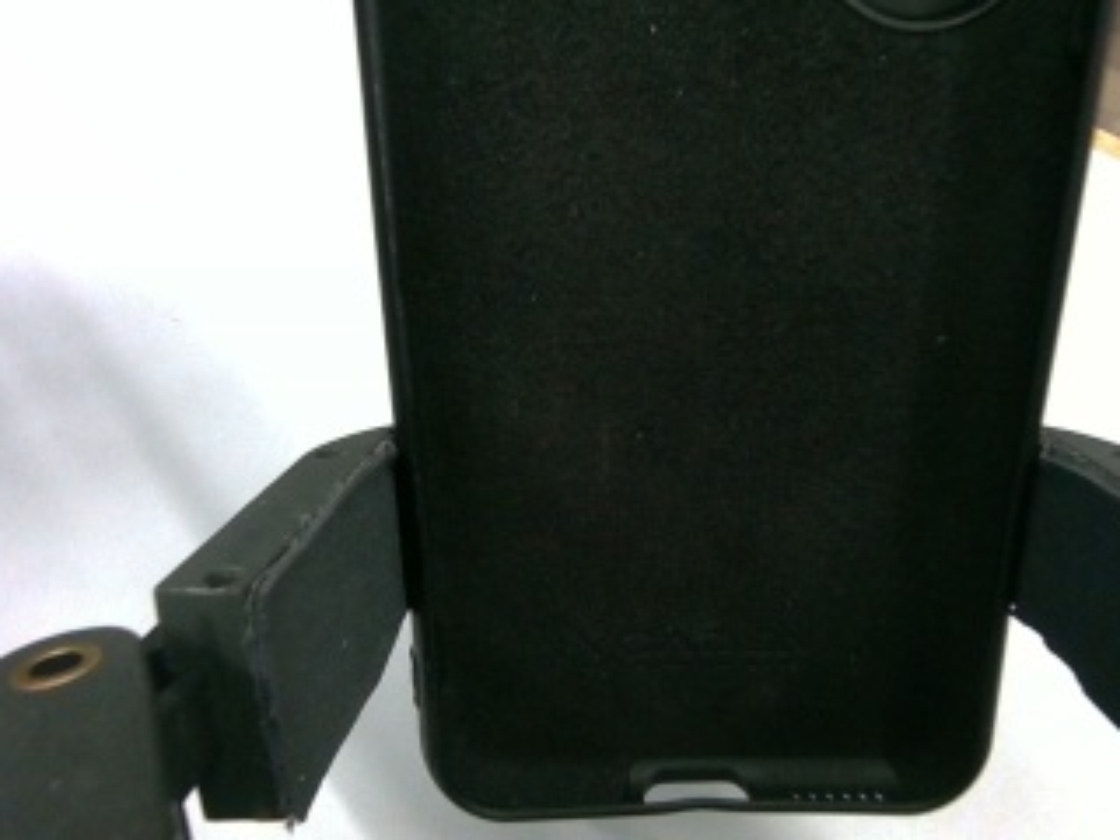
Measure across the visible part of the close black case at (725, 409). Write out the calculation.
True span ≈ 7.3 cm
Opposite edges: (397, 409), (1037, 409)
Apparent span = 1037 − 397 = 640 px
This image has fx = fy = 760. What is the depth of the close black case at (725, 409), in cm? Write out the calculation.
Distance = focal length × true span ÷ apparent span = 760 × 7.3 ÷ 640 = 8.7 cm
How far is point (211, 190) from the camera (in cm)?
23.4
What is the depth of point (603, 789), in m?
0.088
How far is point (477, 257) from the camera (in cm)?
8.4
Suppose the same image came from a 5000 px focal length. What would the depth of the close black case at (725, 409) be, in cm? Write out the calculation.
Distance = focal length × true span ÷ apparent span = 5000 × 7.3 ÷ 640 = 57.0 cm
